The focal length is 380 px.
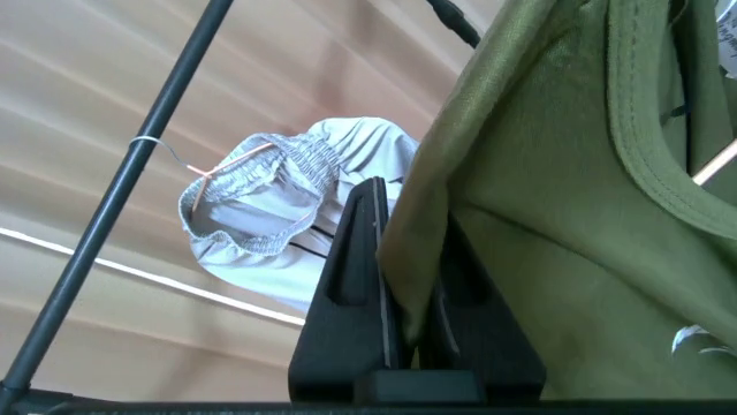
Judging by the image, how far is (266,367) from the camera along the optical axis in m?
0.89

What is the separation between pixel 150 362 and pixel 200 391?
0.12 metres

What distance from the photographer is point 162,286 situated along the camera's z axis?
0.71 meters

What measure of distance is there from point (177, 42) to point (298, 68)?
9.80 inches

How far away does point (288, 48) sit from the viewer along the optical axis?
32.48 inches

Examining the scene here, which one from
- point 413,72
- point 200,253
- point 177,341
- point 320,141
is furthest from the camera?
point 413,72

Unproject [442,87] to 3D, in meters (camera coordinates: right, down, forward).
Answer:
(0.235, -0.357, 1.090)

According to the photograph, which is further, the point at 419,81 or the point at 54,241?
the point at 419,81

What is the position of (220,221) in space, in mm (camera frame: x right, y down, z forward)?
(-204, 17, 543)

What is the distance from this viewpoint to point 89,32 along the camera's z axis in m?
0.62

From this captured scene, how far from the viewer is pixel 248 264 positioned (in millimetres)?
594

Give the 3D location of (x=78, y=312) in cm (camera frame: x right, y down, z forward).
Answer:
(-50.0, 18.2, 66.1)

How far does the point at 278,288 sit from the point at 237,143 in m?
0.33

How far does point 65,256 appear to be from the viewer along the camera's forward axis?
62.7cm

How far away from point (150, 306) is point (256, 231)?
33.1 centimetres

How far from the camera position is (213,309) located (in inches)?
30.53

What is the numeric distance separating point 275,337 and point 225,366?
121mm

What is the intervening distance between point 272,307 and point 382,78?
2.051 ft

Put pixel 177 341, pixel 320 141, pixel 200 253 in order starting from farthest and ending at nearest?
1. pixel 177 341
2. pixel 200 253
3. pixel 320 141

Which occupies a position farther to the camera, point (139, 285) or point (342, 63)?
point (342, 63)

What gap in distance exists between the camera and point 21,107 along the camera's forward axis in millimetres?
583

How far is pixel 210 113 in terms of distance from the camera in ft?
2.46

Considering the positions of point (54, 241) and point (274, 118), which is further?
point (274, 118)
